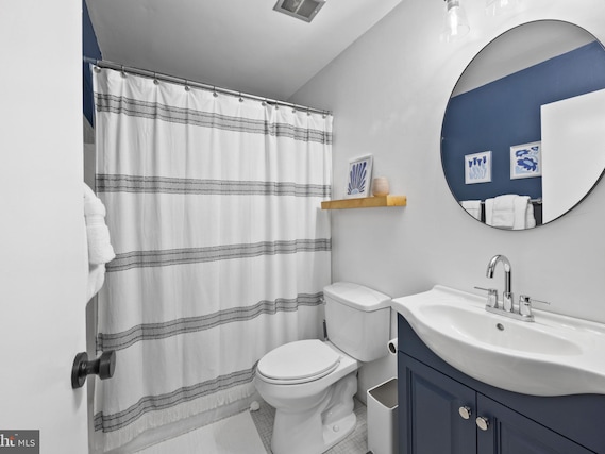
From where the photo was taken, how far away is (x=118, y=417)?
143 cm

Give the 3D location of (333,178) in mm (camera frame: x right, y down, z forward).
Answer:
(239, -377, 2104)

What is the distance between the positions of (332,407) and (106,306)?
1.39 meters

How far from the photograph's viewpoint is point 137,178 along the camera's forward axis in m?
1.49

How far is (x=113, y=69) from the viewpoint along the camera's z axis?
142cm

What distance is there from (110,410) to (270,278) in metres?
1.08

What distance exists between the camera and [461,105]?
1235 millimetres

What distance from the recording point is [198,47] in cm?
188

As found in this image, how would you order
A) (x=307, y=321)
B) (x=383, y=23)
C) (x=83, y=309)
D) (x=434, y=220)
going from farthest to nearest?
(x=307, y=321)
(x=383, y=23)
(x=434, y=220)
(x=83, y=309)

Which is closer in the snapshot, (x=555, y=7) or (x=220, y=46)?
(x=555, y=7)

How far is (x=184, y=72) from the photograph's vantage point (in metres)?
2.21

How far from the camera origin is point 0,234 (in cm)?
34

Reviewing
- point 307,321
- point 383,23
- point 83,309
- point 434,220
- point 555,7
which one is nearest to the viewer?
point 83,309

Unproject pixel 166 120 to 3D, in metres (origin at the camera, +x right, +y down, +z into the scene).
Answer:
(-0.77, -0.60, 1.56)

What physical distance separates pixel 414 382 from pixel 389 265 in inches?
25.3

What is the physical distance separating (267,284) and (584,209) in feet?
5.26

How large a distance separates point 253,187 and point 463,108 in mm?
1234

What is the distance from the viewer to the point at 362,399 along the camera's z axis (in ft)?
6.02

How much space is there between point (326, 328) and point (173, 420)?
103 centimetres

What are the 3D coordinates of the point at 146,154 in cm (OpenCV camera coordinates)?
(-86, -40, 152)

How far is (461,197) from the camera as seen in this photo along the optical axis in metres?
1.23

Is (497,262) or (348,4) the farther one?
(348,4)

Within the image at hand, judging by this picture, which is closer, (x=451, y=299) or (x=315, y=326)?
(x=451, y=299)
